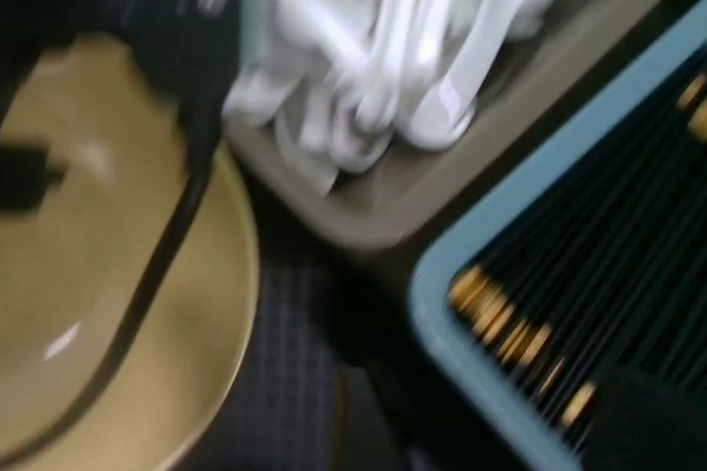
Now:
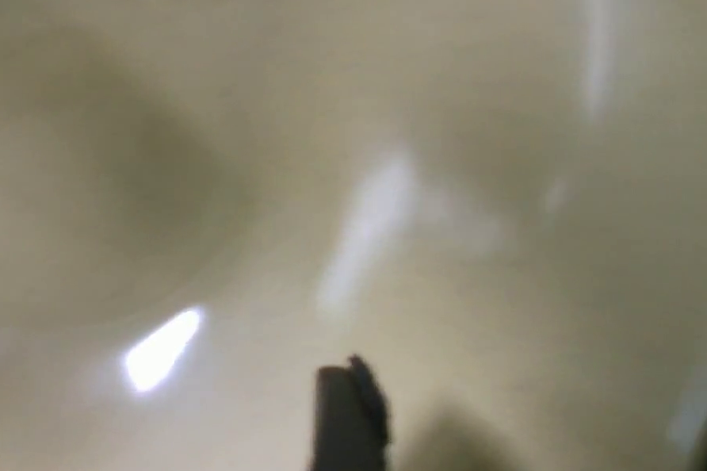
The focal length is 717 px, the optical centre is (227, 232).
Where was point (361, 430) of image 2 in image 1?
on the gripper
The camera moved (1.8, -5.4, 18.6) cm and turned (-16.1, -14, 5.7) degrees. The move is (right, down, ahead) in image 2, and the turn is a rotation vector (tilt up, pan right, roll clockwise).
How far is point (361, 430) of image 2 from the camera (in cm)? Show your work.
Match in image 1: it moves with the camera, so can't triangulate
Depth ≈ 9.2 cm
